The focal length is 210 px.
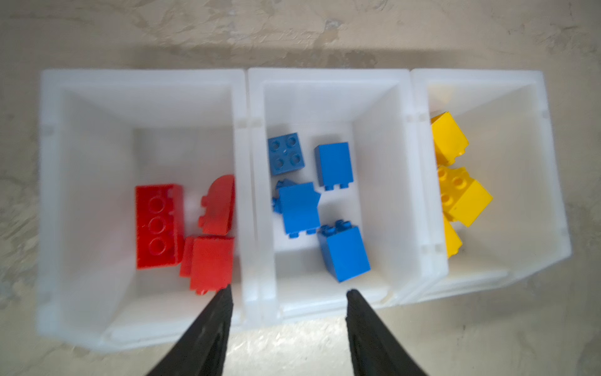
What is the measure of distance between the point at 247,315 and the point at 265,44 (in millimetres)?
239

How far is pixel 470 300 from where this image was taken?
9.21 inches

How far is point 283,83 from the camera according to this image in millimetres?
143

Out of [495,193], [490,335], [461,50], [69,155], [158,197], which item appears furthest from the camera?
[461,50]

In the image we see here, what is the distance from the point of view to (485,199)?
18.5 centimetres

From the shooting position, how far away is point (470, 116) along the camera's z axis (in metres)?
0.225

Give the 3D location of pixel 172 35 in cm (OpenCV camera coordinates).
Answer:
(-12.1, -14.0, 21.5)

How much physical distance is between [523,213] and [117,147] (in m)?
0.352

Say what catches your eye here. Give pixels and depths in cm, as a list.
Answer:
- red bin [143,76]: 13.1 cm

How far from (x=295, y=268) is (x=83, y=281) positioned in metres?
0.156

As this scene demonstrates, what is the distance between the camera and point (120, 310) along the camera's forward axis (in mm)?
166

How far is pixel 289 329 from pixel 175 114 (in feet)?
0.694

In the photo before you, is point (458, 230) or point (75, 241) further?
point (458, 230)

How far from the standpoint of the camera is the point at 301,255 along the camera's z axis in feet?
0.689

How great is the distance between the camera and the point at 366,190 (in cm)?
21.0

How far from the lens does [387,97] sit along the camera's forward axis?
0.549 ft

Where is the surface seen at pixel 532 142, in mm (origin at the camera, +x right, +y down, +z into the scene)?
(201, -31, 175)
